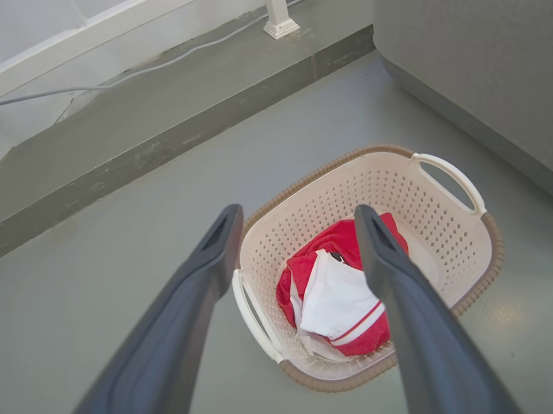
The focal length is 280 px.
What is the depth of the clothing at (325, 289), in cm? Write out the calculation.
Actual size: about 16.7 cm
Opposite edges: (308, 242), (349, 355)
Size in pixels = sqrt((349 - 308)^2 + (355 - 242)^2) = 120 px
Distance from the camera = focal length * actual size / size in pixels = 280 * 16.7 / 120 = 39.0 cm
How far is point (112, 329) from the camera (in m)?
0.47
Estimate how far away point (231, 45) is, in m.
0.72
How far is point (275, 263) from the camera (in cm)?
43.1
